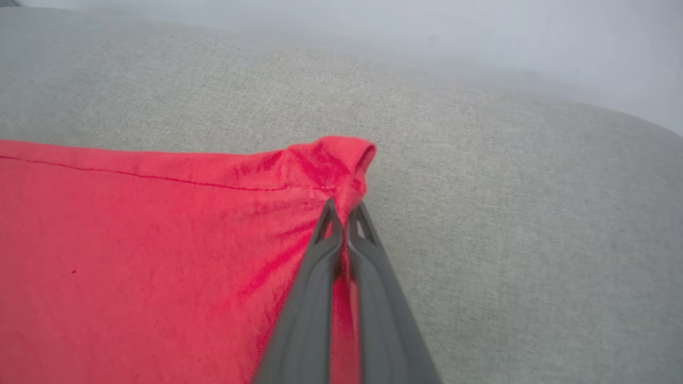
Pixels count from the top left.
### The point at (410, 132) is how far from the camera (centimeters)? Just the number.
23.6

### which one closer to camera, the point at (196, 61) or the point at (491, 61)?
point at (196, 61)

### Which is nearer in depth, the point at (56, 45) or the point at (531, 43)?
point at (56, 45)

